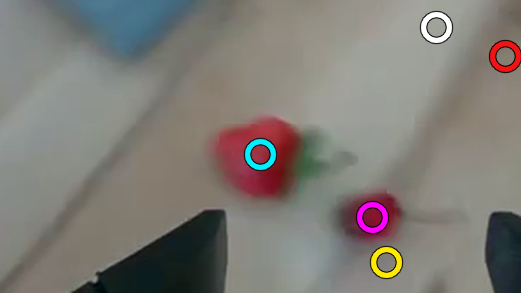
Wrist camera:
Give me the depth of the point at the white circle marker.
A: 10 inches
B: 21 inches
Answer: A
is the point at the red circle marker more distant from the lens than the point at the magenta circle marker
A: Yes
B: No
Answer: A
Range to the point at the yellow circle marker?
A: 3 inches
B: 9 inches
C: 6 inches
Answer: B
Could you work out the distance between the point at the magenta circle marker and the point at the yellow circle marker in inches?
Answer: 1 inch.
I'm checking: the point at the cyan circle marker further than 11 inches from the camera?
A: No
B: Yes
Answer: A
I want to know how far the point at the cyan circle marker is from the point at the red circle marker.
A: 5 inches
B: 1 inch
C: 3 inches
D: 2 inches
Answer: A
